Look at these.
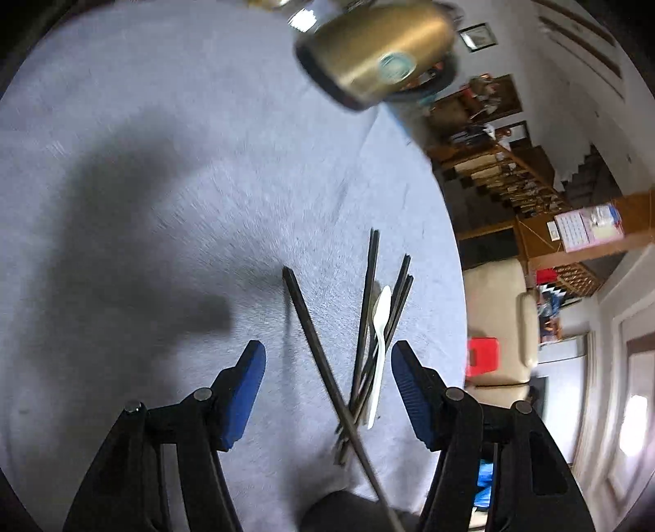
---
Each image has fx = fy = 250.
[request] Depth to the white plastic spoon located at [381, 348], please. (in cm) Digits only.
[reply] 20.8
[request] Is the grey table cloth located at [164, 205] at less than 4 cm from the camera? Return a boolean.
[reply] False
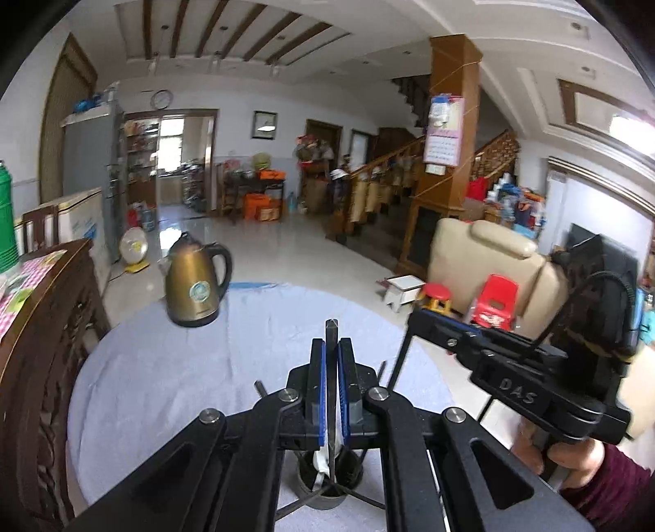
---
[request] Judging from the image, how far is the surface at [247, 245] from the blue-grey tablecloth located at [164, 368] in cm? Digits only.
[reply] 271.4
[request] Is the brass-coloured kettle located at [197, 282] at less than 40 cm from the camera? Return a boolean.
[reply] False
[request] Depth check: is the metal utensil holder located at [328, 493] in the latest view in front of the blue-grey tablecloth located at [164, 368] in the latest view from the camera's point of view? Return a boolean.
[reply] True
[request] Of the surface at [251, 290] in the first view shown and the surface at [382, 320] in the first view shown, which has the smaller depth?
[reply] surface at [251, 290] in the first view shown
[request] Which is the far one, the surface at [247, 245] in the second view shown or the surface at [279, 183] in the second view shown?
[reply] surface at [279, 183] in the second view shown
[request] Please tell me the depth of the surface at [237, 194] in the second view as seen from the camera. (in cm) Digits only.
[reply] 400.9
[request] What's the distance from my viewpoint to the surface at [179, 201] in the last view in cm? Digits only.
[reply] 414.2
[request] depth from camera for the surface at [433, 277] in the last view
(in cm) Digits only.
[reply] 202.1
